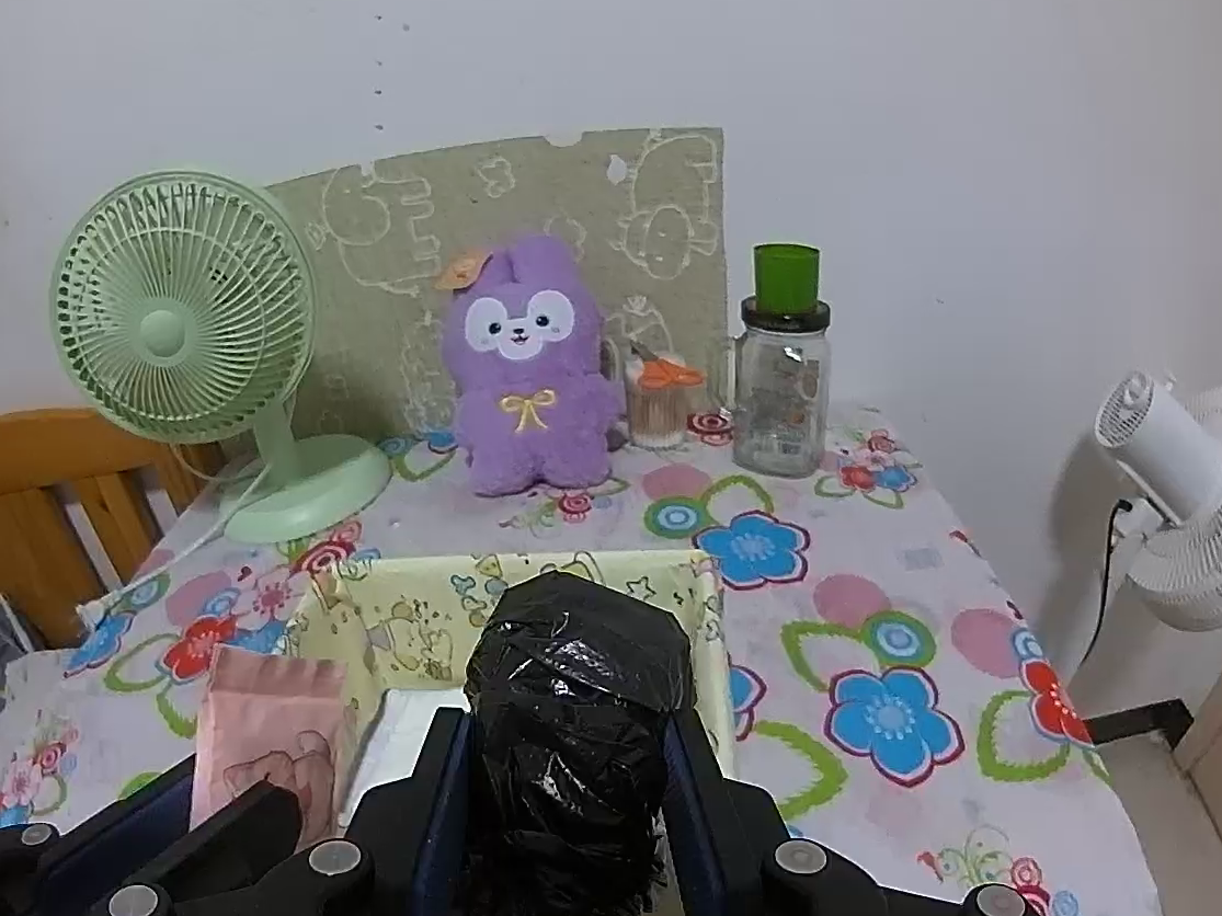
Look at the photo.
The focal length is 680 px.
If the green-lidded jar started tipping sideways toward the purple plush bunny, which side of the green-lidded jar, right or left as the camera sees it, would need a brace? Format: JSON -> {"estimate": "left"}
If the green-lidded jar were shoved straight away from the purple plush bunny, which way would it slide in the camera's view, left or right? Format: JSON -> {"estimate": "right"}
